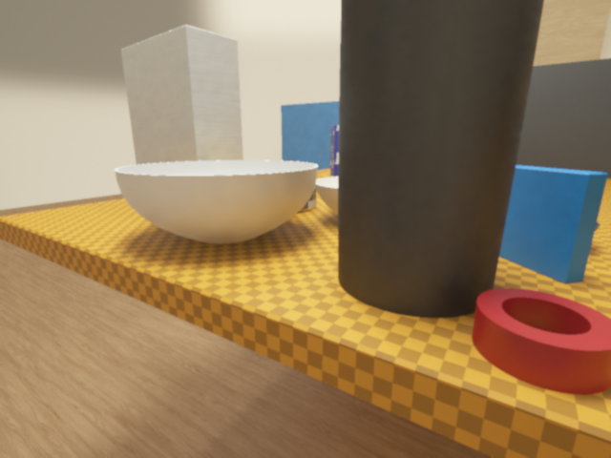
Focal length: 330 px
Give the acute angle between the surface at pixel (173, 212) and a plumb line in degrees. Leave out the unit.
29
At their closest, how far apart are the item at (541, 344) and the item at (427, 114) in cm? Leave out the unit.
0.9
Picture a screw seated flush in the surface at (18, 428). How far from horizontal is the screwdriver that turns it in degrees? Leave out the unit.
90
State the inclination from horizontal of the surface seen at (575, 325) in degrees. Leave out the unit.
90
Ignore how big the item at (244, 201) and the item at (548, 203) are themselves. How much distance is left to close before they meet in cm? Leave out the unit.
13.8
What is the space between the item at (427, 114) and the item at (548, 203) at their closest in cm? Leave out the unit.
4.5
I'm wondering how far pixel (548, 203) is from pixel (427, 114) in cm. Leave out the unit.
13.7
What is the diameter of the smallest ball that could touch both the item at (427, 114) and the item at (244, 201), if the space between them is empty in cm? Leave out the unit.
4.9
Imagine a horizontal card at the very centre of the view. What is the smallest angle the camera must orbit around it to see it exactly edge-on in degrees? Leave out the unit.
15
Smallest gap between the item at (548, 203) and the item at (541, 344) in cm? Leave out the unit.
7.2
